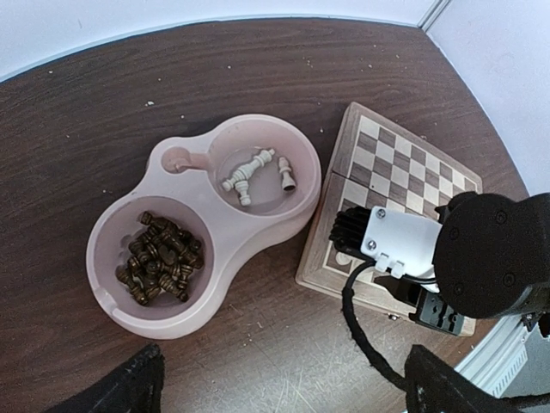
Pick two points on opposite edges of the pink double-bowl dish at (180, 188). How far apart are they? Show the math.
Actual size ≈ 14.5 cm
Edge pixels: (147, 165), (243, 263)
Size in the image = √((243 − 147)² + (263 − 165)²) = 137 px
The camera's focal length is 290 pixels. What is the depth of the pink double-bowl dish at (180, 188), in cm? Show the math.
Distance = focal length × actual size ÷ size in the image = 290 × 14.5 ÷ 137 = 30.7 cm
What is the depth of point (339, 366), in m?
0.309
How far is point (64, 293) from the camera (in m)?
0.256
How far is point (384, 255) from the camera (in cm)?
19.5
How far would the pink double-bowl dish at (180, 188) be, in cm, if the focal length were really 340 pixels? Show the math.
Distance = focal length × actual size ÷ size in the image = 340 × 14.5 ÷ 137 = 36.0 cm
